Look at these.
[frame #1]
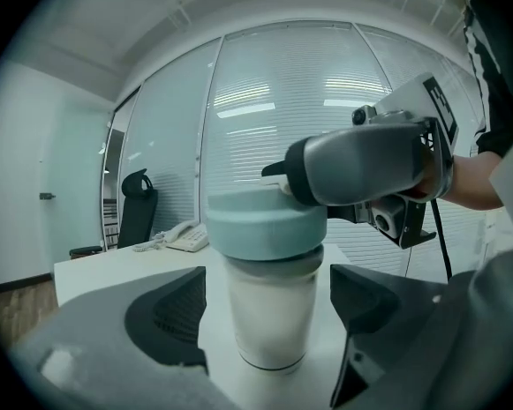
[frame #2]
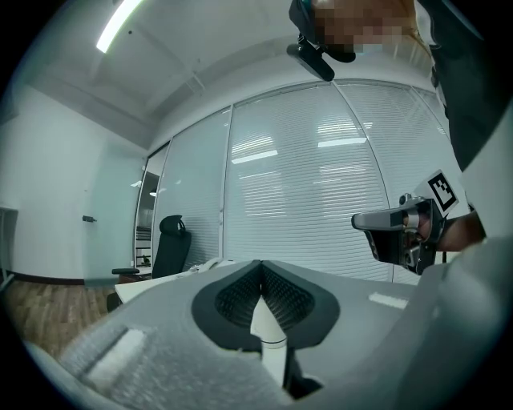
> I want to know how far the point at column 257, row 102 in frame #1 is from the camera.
58.7 centimeters
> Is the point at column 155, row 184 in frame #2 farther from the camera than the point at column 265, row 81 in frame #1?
yes
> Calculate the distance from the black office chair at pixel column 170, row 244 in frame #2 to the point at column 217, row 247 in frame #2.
40.7 centimeters
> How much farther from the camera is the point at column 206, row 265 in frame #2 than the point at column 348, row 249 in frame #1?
13.3 centimeters
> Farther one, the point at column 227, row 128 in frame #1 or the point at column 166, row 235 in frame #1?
the point at column 227, row 128 in frame #1
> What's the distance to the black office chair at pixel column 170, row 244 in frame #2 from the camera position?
82.1 centimeters
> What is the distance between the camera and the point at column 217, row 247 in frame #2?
83.0 centimeters
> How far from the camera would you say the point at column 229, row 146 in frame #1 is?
63.5 centimeters
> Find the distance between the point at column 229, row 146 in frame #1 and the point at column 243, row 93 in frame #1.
33.2 centimeters
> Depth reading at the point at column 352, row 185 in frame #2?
60.9 centimeters
